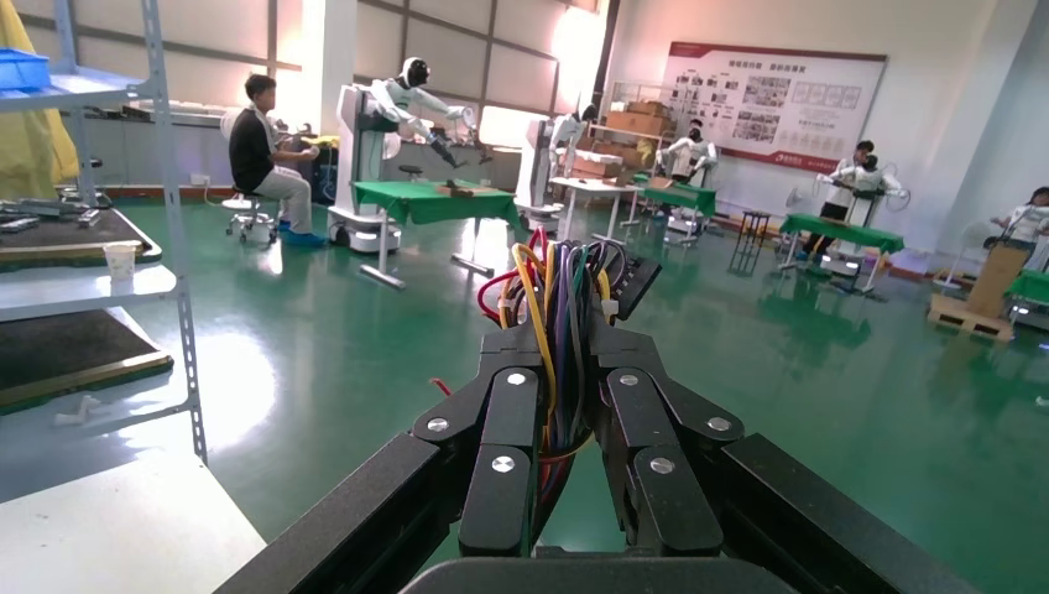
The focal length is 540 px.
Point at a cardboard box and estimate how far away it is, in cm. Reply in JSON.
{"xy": [635, 123], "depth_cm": 781.2}
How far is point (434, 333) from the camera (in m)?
3.198
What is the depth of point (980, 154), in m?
6.070
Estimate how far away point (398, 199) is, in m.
3.702
